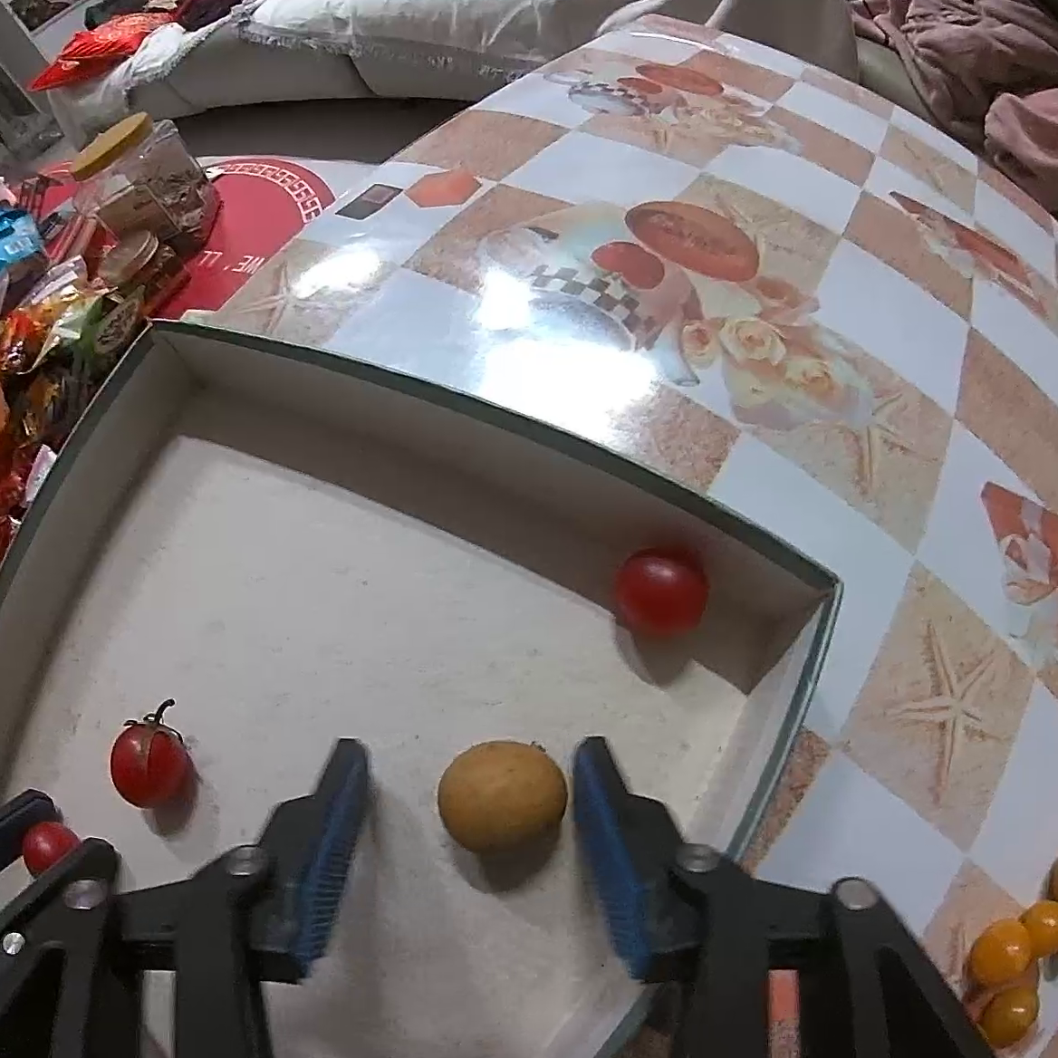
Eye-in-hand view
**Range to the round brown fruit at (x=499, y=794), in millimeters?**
That's 105 millimeters.

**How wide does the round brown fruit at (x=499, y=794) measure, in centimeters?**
Maybe 2.7 centimeters.

